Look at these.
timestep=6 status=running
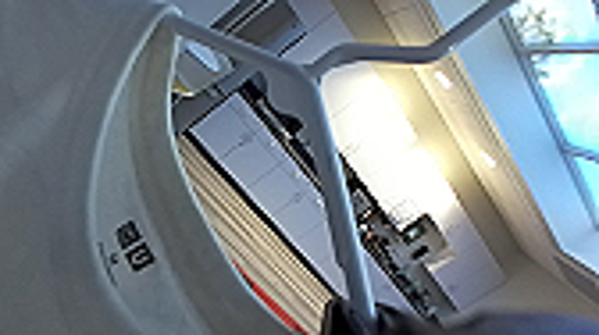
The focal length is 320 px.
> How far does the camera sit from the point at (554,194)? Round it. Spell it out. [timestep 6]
Four hundred forty-five centimetres.
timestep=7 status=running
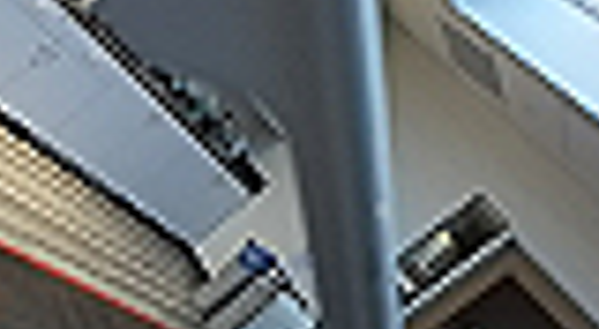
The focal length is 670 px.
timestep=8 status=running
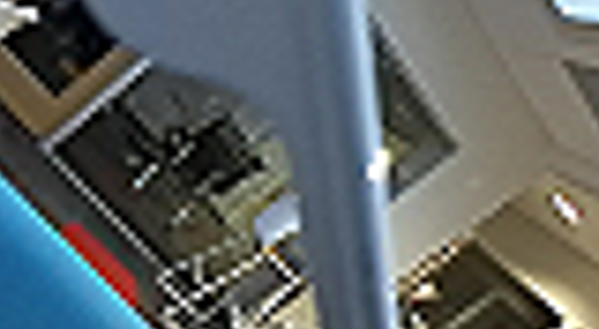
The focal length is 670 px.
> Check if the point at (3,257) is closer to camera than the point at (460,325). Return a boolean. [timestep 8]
True
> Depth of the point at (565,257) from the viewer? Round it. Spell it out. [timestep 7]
Five hundred twenty-five centimetres.
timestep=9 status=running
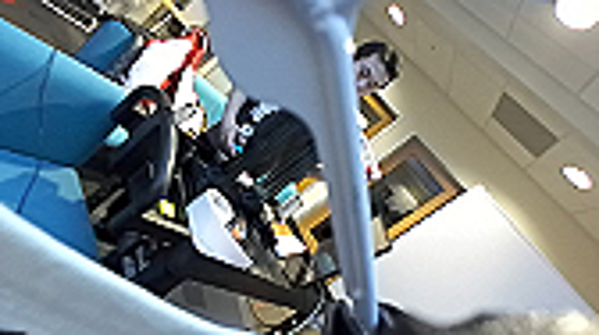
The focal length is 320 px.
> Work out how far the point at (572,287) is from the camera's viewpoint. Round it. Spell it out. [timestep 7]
Five hundred thirteen centimetres.
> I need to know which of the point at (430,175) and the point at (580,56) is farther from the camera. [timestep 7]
The point at (430,175).
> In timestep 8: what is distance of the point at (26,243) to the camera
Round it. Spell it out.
One hundred thirty-one centimetres.
